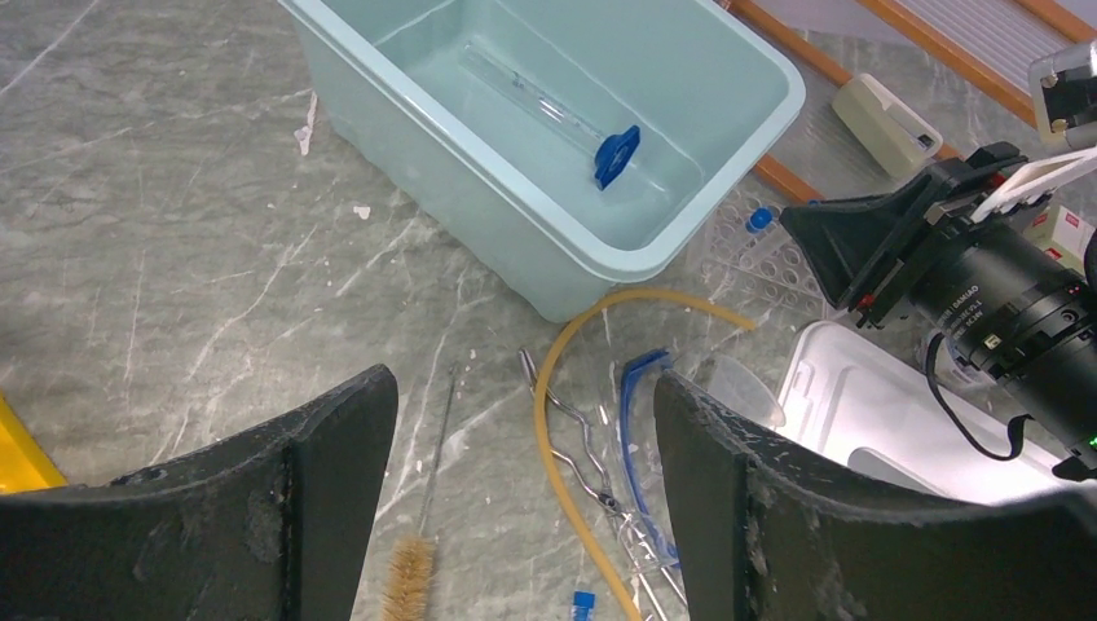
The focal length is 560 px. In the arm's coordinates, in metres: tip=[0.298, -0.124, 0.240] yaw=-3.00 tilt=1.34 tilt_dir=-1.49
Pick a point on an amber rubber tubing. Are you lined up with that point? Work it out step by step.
Amber rubber tubing: at (634, 294)
Spot straight below the gripper: (451, 493)
Gap right in the picture ≈ 0.128 m
Gap up in the picture ≈ 0.151 m
Picture right, in the arm's axes = (cos(yaw), sin(yaw)) = (cos(-3.00), sin(-3.00)) = (-0.990, -0.141)
Picture up, in the arm's axes = (-sin(yaw), cos(yaw)) = (0.141, -0.990)
Move = gap right × picture right + gap up × picture up = 0.128 × (-0.990, -0.141) + 0.151 × (0.141, -0.990) = (-0.105, -0.168) m
New position = tip + move = (0.298, -0.124) + (-0.105, -0.168) = (0.193, -0.292) m
Distance to move = √((-0.105)² + (-0.168)²) = 0.198 m
Lined up (within 0.02 m)? 0.198 ≥ 0.02, so no
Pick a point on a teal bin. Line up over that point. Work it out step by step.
Teal bin: at (652, 65)
Spot straight below the gripper: (451, 493)
Gap right in the picture ≈ 0.116 m
Gap up in the picture ≈ 0.296 m
Picture right, in the arm's axes = (cos(yaw), sin(yaw)) = (cos(-3.00), sin(-3.00)) = (-0.990, -0.141)
Picture up, in the arm's axes = (-sin(yaw), cos(yaw)) = (0.141, -0.990)
Move = gap right × picture right + gap up × picture up = 0.116 × (-0.990, -0.141) + 0.296 × (0.141, -0.990) = (-0.073, -0.309) m
New position = tip + move = (0.298, -0.124) + (-0.073, -0.309) = (0.225, -0.433) m
Distance to move = √((-0.073)² + (-0.309)²) = 0.318 m
Lined up before moving (within 0.02 m)? 0.318 ≥ 0.02, so no
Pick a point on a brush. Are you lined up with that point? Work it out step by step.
Brush: at (413, 553)
Spot straight below the gripper: (451, 493)
Gap right in the picture ≈ -0.019 m
Gap up in the picture ≈ -0.036 m
Picture right, in the arm's axes = (cos(yaw), sin(yaw)) = (cos(-3.00), sin(-3.00)) = (-0.990, -0.141)
Picture up, in the arm's axes = (-sin(yaw), cos(yaw)) = (0.141, -0.990)
Move = gap right × picture right + gap up × picture up = -0.019 × (-0.990, -0.141) + (-0.036) × (0.141, -0.990) = (0.014, 0.038) m
New position = tip + move = (0.298, -0.124) + (0.014, 0.038) = (0.312, -0.086) m
Distance to move = √(0.014² + 0.038²) = 0.040 m
Lined up (within 0.02 m)? 0.040 ≥ 0.02, so no
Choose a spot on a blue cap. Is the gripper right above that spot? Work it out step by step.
Blue cap: at (619, 148)
Spot straight below the gripper: (451, 493)
Gap right in the picture ≈ 0.104 m
Gap up in the picture ≈ 0.254 m
Picture right, in the arm's axes = (cos(yaw), sin(yaw)) = (cos(-3.00), sin(-3.00)) = (-0.990, -0.141)
Picture up, in the arm's axes = (-sin(yaw), cos(yaw)) = (0.141, -0.990)
Move = gap right × picture right + gap up × picture up = 0.104 × (-0.990, -0.141) + 0.254 × (0.141, -0.990) = (-0.067, -0.266) m
New position = tip + move = (0.298, -0.124) + (-0.067, -0.266) = (0.231, -0.390) m
Distance to move = √((-0.067)² + (-0.266)²) = 0.274 m
Lined up (within 0.02 m)? 0.274 ≥ 0.02, so no
